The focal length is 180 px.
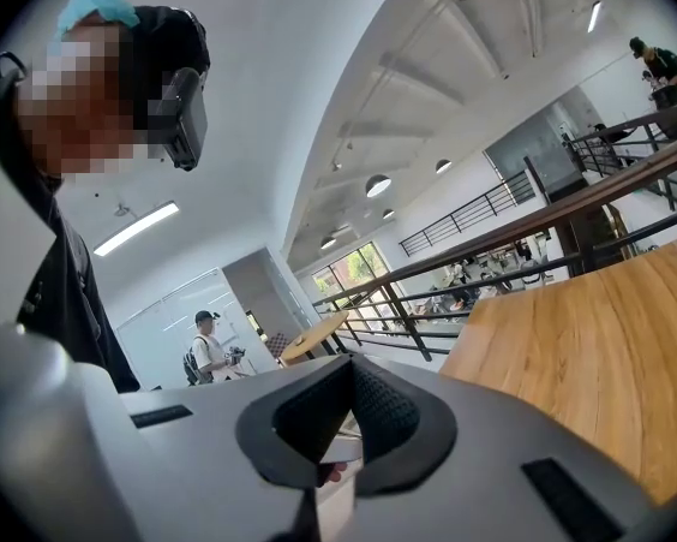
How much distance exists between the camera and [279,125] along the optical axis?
141.2cm

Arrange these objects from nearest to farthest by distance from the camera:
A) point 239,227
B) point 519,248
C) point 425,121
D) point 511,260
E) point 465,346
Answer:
point 465,346, point 239,227, point 425,121, point 519,248, point 511,260

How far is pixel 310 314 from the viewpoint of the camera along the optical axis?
3056 millimetres

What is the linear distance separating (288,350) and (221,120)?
112.14 inches

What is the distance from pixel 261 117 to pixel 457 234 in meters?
6.413

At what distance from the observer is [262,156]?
2.076 metres

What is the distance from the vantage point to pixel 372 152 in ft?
13.493

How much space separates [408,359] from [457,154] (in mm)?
6079

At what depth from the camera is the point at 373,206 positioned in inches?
260.28

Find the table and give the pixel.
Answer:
(604,350)

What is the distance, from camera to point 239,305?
2.652m

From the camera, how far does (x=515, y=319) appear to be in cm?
42.6

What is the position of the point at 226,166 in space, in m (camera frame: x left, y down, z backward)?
(1.707, -1.550, -2.303)

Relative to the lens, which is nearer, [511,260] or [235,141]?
[235,141]

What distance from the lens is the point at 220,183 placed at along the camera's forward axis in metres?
2.484

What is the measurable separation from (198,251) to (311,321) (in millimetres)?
2180

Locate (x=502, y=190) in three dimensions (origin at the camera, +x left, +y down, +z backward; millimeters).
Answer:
(-4749, -2381, -3856)

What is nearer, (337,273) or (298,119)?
(298,119)
